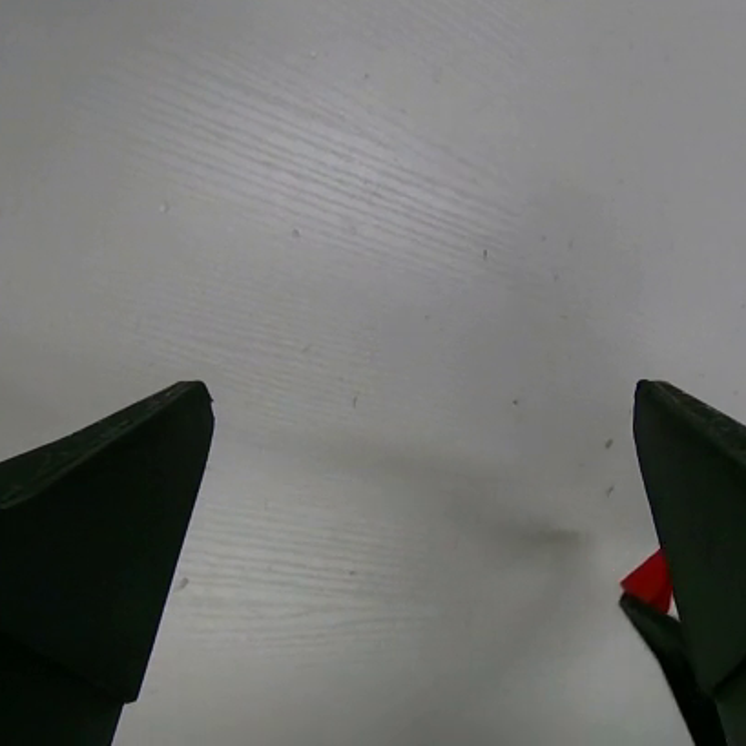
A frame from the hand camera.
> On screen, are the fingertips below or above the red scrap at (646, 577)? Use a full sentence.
In the picture, the fingertips are above the red scrap at (646, 577).
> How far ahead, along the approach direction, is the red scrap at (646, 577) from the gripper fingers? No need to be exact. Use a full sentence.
In the pointing direction, the distance still to close between the jaws and the red scrap at (646, 577) is 3cm.
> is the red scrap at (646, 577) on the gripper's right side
yes
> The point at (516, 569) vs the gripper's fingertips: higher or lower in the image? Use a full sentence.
In the image, the point at (516, 569) appears lower than the gripper's fingertips.
